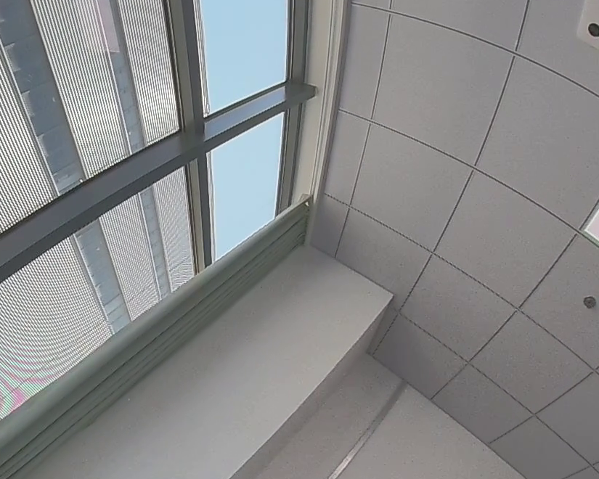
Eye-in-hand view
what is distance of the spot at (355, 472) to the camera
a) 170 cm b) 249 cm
b) 249 cm

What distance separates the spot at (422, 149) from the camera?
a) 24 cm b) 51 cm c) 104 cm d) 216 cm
d) 216 cm

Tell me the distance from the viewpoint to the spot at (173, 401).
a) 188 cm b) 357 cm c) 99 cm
a) 188 cm

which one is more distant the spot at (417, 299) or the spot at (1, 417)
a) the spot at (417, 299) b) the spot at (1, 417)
a) the spot at (417, 299)

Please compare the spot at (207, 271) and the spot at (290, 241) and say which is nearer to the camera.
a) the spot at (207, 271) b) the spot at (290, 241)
a) the spot at (207, 271)

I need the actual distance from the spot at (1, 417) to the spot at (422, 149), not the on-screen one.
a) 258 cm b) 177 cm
a) 258 cm

